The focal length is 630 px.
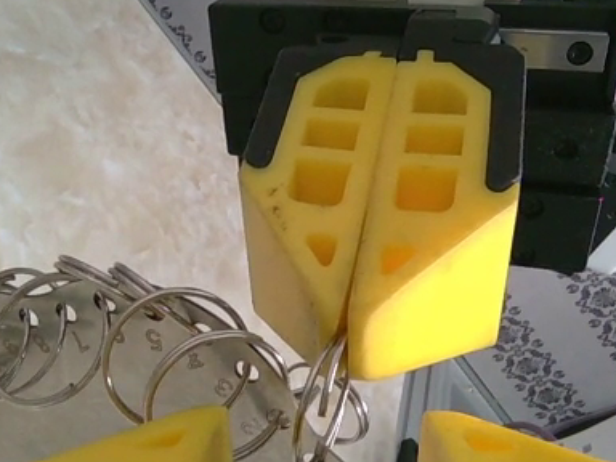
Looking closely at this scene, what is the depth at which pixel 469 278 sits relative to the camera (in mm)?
107

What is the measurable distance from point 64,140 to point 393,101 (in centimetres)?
38.8

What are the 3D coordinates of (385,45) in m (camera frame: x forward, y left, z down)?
(0.138, -0.017, -0.041)

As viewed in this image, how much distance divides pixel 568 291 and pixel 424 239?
2.393 ft

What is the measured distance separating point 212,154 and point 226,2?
1.462 ft

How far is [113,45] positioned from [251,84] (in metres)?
0.429

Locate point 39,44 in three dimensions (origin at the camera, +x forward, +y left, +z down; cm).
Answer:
(47.6, 20.4, -14.2)

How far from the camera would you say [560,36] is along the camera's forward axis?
0.149 meters

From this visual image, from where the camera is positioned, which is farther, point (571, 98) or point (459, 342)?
point (571, 98)

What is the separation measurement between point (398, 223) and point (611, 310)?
0.757 meters

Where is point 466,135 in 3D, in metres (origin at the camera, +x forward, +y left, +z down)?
(0.115, -0.029, -0.018)

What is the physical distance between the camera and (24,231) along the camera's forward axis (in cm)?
39.9

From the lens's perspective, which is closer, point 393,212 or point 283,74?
point 393,212

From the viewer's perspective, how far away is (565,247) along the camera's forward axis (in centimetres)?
16.6

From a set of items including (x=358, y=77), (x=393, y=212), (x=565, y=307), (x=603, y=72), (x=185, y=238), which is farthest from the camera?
(x=565, y=307)

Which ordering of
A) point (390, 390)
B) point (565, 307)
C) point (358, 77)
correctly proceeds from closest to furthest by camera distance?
point (358, 77) < point (390, 390) < point (565, 307)

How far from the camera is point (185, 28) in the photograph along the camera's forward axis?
0.707 m

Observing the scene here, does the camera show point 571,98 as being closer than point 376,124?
No

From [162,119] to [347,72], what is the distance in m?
0.455

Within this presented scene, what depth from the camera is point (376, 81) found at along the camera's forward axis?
128 mm

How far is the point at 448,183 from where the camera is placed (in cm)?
11.1

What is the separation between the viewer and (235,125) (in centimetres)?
17.3

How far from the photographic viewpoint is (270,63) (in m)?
0.160
